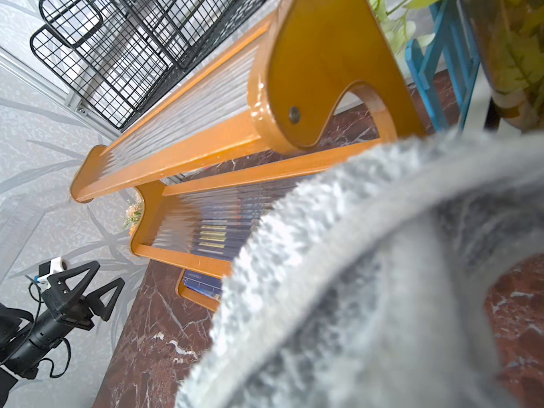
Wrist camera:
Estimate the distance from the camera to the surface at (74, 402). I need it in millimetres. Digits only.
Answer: 672
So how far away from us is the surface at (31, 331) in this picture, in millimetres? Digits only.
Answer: 412
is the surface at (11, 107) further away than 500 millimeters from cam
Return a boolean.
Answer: true
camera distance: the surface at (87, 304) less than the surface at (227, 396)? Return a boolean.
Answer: false
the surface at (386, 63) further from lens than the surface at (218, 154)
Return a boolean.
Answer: true
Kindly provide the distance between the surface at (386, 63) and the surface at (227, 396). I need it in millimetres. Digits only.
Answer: 184
